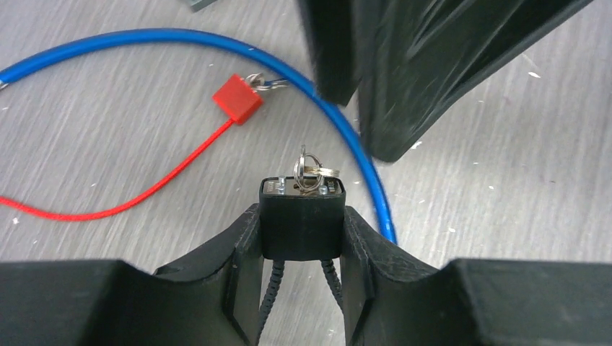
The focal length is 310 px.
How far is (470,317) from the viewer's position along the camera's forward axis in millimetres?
35

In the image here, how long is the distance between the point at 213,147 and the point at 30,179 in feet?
0.570

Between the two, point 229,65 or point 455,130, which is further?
point 229,65

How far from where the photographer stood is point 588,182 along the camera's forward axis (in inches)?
10.06

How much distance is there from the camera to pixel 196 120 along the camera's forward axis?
0.286 m

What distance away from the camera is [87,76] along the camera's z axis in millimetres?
300

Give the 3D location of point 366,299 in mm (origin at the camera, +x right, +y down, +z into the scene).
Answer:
(14, 30, 73)

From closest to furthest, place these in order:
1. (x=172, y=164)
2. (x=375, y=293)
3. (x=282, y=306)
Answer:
(x=375, y=293) → (x=282, y=306) → (x=172, y=164)

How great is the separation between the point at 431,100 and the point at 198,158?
232 millimetres

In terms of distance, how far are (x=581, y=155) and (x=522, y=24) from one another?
0.256 meters

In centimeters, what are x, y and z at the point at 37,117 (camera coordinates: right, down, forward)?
(-25.7, -5.4, 29.5)

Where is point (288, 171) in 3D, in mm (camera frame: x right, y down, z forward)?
(-15, -2, 272)

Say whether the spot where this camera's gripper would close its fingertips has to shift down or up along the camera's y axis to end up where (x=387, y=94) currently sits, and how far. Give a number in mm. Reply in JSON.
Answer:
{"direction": "up", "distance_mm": 39}

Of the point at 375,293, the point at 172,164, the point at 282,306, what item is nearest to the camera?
the point at 375,293

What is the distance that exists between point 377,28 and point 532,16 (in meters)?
0.041

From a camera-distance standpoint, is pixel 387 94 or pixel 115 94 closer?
pixel 387 94

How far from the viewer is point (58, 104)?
0.297m

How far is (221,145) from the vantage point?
0.280 m

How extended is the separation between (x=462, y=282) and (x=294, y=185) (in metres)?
0.090

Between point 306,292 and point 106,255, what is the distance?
176 millimetres

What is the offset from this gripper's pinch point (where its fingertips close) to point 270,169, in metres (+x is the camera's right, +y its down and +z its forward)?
(-0.028, -0.022, 0.124)

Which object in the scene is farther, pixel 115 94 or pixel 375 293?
pixel 115 94

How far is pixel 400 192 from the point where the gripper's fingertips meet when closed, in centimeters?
14.1

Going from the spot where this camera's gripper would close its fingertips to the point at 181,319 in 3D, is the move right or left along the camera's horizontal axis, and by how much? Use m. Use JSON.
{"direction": "left", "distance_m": 0.018}

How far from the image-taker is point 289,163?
0.273 metres

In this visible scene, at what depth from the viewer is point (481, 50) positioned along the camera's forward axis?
8.2 centimetres

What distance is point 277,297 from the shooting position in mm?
254
